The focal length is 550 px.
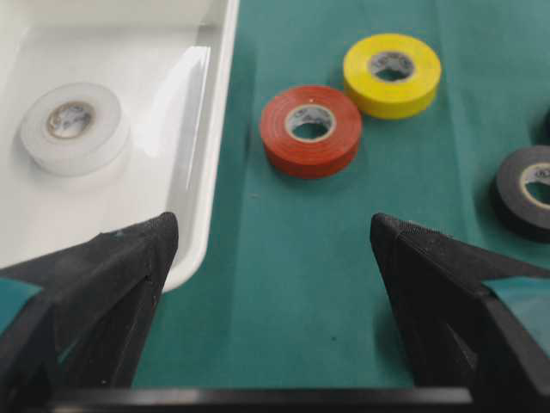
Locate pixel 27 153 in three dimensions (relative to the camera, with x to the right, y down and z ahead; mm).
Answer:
(-185, -37, 420)

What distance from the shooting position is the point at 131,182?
401mm

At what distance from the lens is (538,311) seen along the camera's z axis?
3.59 inches

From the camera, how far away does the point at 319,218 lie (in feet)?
1.238

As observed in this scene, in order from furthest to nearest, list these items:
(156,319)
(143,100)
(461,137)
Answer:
(143,100) > (461,137) > (156,319)

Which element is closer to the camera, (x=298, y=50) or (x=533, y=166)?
(x=533, y=166)

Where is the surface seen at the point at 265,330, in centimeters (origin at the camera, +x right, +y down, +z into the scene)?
(-0.1, 7.9, 33.7)

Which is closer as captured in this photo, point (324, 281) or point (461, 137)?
point (324, 281)

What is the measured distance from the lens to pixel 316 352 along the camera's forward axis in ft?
1.075

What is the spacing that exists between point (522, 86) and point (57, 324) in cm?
42.8

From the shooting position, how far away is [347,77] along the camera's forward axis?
16.51 inches

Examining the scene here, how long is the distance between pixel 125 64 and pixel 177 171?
12.6 centimetres

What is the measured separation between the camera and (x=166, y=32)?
485mm

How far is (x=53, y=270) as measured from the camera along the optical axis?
0.350 ft

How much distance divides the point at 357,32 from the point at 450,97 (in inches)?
4.06

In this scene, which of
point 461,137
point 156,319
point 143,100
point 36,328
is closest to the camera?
point 36,328

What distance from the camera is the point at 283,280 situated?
354 millimetres

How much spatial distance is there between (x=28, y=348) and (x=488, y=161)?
0.368 m

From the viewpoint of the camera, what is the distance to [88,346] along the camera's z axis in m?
0.129

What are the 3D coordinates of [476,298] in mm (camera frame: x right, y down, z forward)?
(37, 17, 98)

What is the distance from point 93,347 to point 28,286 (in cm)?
3.7

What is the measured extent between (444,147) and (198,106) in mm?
192
